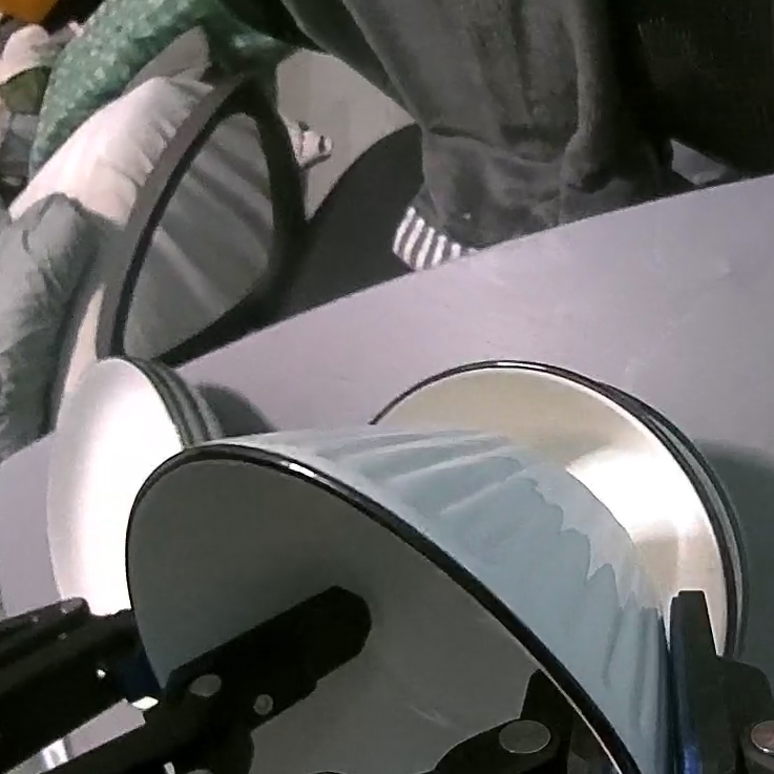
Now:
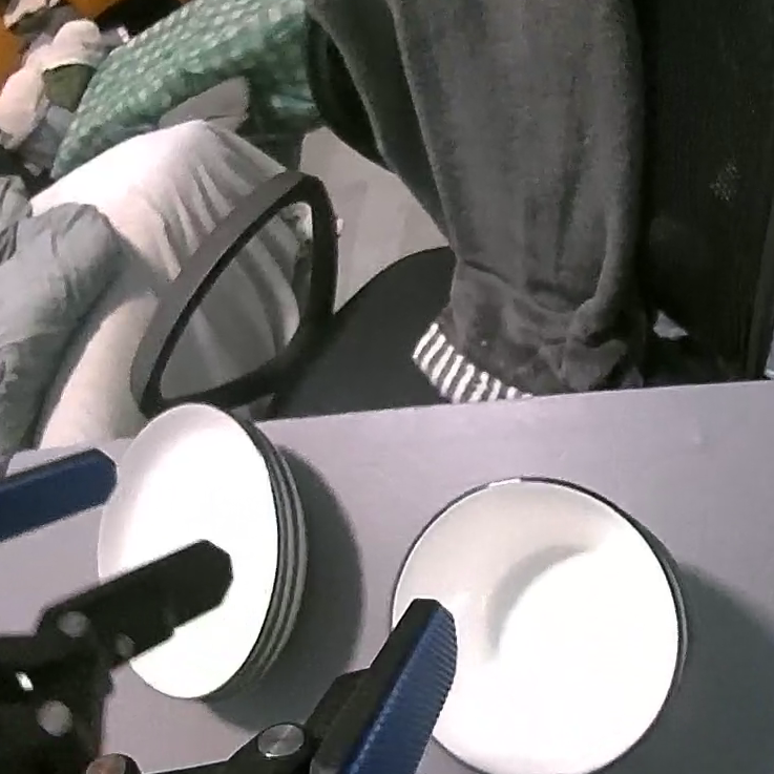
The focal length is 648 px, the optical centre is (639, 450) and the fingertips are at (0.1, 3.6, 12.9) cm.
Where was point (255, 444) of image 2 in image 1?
[158, 387]
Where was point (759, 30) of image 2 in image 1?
out of view
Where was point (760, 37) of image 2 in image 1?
out of view
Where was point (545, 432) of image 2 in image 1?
[526, 293]
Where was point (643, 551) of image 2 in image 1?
[651, 446]
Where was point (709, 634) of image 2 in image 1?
[770, 535]
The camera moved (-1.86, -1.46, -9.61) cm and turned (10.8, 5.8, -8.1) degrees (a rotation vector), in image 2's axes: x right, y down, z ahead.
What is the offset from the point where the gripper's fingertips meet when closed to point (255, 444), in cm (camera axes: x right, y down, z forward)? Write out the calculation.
Match in image 1: (158, 387)
Lens distortion: too large to triangulate
Depth ~ 29.3 cm
Right of the camera ~ -19.9 cm
Down from the camera ~ -0.3 cm
Offset = (right, down, depth) - fingertips = (-19.9, -0.3, 29.3) - (0.1, 3.6, 12.9) = (-20.0, -3.9, 16.4) cm
Between the fingers? no
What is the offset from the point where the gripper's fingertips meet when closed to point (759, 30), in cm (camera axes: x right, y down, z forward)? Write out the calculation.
Match in image 1: out of view, so can't triangulate
Depth ~ 24.0 cm
Right of the camera ~ 5.3 cm
Down from the camera ~ -18.6 cm
Offset = (right, down, depth) - fingertips = (5.3, -18.6, 24.0) - (0.1, 3.6, 12.9) = (5.2, -22.2, 11.1) cm
Between the fingers? no
